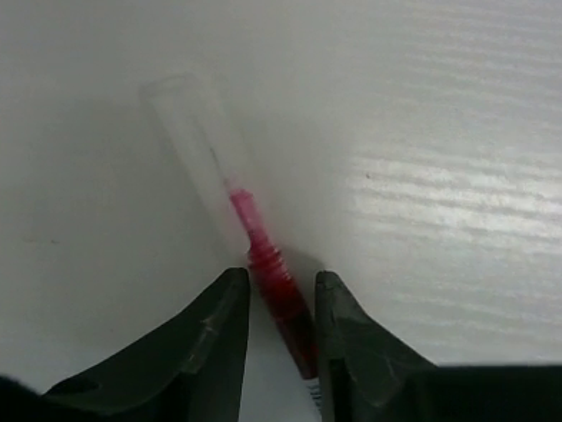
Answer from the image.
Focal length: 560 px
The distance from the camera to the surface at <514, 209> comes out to 14 cm.
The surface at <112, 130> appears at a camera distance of 15 cm.
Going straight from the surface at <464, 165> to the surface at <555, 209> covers 3 cm.
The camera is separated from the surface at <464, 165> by 14 cm.
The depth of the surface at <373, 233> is 15 cm.
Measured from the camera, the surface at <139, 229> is 15 cm away.
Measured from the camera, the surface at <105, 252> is 15 cm away.
